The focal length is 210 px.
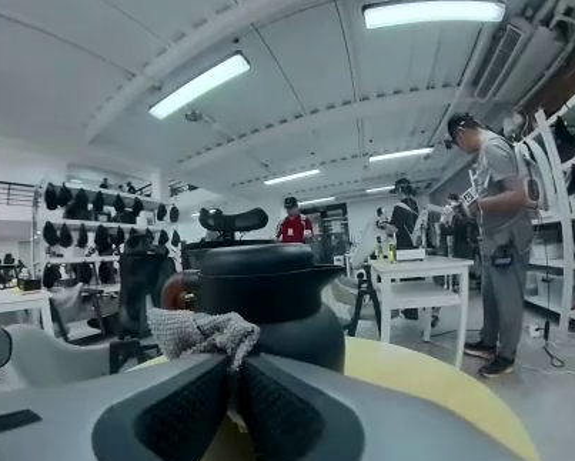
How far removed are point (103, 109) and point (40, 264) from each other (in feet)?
6.492

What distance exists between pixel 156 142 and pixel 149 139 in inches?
5.86

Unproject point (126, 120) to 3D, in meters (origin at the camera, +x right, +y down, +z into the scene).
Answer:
(-2.090, -1.558, 2.227)

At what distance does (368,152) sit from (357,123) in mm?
1340

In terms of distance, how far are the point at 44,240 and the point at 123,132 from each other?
1947mm

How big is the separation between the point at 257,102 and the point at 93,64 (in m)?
1.959

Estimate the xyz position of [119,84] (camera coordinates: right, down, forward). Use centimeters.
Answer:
(-172.3, -165.6, 164.6)

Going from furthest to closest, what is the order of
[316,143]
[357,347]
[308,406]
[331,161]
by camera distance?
[331,161], [316,143], [357,347], [308,406]

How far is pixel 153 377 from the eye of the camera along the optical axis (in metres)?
0.061

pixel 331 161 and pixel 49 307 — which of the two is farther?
pixel 331 161

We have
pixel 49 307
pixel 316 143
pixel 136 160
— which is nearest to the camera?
pixel 49 307

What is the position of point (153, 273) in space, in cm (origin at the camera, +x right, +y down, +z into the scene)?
(-110.0, 35.4, 153.1)

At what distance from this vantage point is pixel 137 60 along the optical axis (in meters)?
1.469

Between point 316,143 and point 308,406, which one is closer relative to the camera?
point 308,406

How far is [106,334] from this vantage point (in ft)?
3.827

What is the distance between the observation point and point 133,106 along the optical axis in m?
2.034

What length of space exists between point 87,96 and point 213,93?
1.508 meters

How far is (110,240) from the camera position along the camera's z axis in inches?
80.24

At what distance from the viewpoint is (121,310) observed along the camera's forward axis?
3.964ft

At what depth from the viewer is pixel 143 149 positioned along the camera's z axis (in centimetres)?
302.2

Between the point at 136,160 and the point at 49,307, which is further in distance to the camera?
the point at 136,160

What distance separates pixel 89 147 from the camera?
7.178ft

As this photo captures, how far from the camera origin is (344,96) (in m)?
2.763
